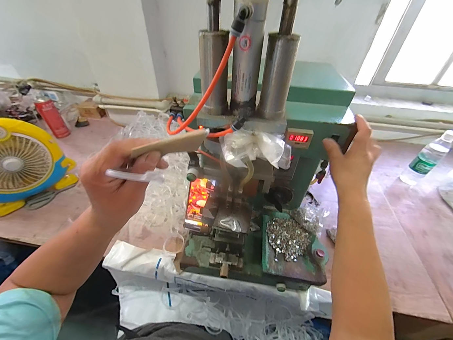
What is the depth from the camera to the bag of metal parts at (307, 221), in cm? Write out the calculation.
Edge pixels: (291, 212), (321, 231)
Real size parallel to the image plane ≈ 10.2 cm
Size in the image = √((321 − 291)² + (231 − 212)²) = 36 px
Focal length ≈ 200 px
Depth = focal length × real size / size in the image = 200 × 10.2 / 36 = 56.7 cm
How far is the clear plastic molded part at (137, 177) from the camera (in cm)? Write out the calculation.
Edge pixels: (105, 174), (163, 176)
Real size parallel to the image plane ≈ 4.9 cm
Size in the image = √((163 − 105)² + (176 − 174)²) = 58 px
Depth = focal length × real size / size in the image = 200 × 4.9 / 58 = 16.9 cm
